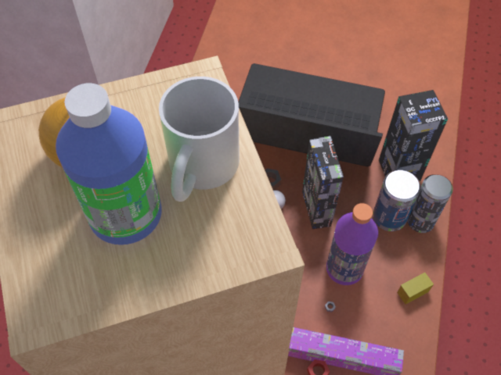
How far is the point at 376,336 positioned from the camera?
109.4 cm

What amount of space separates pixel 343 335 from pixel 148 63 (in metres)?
1.757

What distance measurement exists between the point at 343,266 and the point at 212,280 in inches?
22.60

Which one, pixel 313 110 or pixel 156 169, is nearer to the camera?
pixel 156 169

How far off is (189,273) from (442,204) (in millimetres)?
684

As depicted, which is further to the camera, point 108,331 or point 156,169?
point 156,169

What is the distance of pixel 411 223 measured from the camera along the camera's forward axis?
3.907 ft

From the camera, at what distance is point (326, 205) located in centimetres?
113.1

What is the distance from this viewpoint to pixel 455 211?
220.9cm

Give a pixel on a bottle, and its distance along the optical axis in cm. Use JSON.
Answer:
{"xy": [351, 245], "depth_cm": 101.6}

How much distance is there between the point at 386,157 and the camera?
1.237 meters

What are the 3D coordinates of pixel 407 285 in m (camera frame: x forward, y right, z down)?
(1.106, 0.277, 0.173)

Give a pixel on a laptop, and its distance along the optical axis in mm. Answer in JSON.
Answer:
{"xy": [313, 105], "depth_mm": 1346}

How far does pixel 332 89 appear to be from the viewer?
137.0 centimetres

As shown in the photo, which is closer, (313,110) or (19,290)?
(19,290)

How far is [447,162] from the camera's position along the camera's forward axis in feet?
4.219

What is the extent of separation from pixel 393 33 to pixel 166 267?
110.3 cm

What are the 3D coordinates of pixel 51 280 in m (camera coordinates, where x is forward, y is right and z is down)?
(0.543, -0.172, 0.080)

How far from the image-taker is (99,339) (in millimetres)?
538
